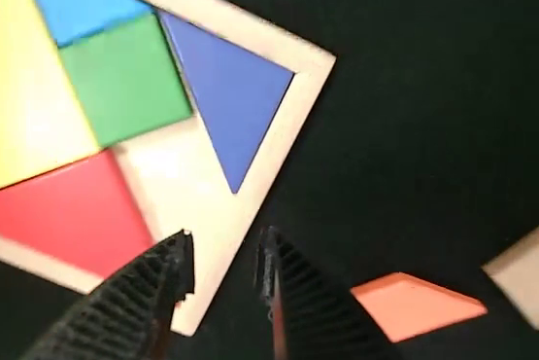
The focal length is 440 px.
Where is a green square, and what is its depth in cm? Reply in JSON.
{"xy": [126, 81], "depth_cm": 15.7}
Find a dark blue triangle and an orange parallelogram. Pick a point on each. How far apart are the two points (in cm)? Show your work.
Dark blue triangle: at (228, 88), depth ≈ 15.6 cm
Orange parallelogram: at (418, 305), depth ≈ 17.3 cm
Offset in the image plane ≈ 11.0 cm
Depth offset = 17.3 - 15.6 = 1.7 cm
Total distance = √(offset in the image plane² + depth offset²) = √(11.0² + 1.7²) = 11.1 cm
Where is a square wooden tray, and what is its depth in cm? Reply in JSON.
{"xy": [238, 33], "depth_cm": 15.2}
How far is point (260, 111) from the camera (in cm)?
15.7
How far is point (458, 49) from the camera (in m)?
0.155
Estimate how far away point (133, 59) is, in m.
0.155
